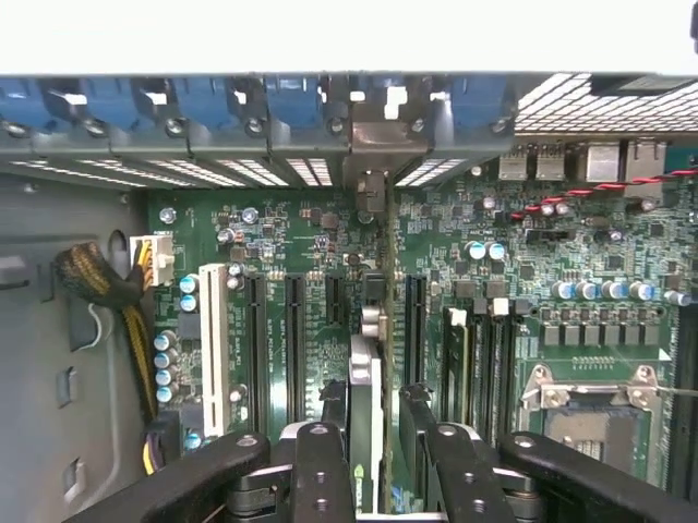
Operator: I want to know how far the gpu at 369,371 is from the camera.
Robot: Looks like 15.3 centimetres.
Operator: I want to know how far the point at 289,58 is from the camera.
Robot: Looks like 6.7 centimetres.
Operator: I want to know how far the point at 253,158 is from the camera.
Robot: Looks like 12.3 centimetres.
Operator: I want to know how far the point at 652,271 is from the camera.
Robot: Looks like 22.2 centimetres.
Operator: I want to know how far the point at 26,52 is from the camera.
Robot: Looks like 6.6 centimetres.
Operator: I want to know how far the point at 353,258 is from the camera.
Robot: Looks like 21.9 centimetres.
